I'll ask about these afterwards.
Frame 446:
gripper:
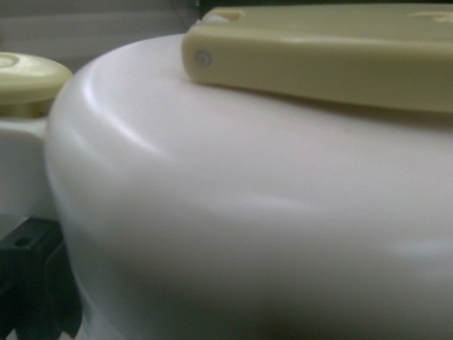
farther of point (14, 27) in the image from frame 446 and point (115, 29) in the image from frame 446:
point (115, 29) in the image from frame 446
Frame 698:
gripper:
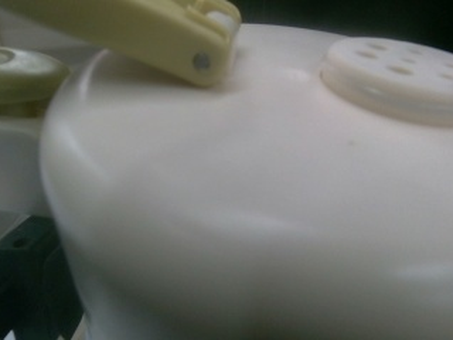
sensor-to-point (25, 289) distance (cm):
6.0
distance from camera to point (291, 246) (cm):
4.5
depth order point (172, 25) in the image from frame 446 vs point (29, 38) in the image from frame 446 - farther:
point (172, 25) in the image from frame 446
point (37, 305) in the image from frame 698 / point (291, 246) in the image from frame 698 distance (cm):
5.3
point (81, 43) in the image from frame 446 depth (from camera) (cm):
122.5
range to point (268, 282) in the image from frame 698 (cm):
4.5
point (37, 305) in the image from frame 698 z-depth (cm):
6.1
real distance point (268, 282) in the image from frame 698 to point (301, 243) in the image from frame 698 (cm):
0.8
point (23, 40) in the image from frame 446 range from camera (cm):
110.1
